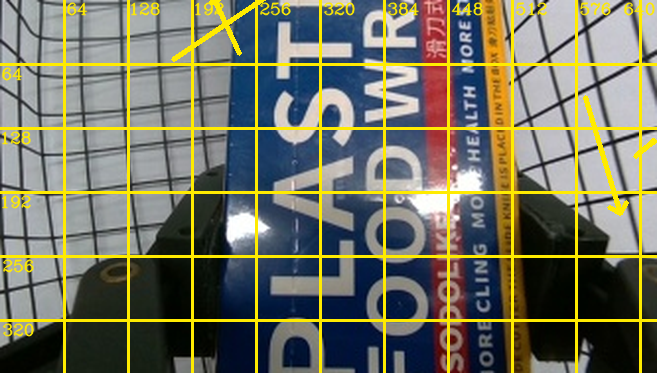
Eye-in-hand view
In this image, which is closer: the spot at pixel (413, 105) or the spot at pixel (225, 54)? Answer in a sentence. The closer one is the spot at pixel (413, 105).
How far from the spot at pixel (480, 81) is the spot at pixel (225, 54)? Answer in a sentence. They're about 4.2 inches apart.
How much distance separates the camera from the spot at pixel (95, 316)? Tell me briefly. About 2.4 inches from the camera.
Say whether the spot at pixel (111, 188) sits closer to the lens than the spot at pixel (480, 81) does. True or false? False
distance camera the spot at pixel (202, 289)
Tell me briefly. About 2.9 inches from the camera.
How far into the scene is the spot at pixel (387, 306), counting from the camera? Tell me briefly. Roughly 2.9 inches.
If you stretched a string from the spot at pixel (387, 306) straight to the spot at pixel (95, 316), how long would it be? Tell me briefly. Somewhere around 1.8 inches.
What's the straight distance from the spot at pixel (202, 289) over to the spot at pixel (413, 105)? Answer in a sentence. That's roughly 2.0 inches.
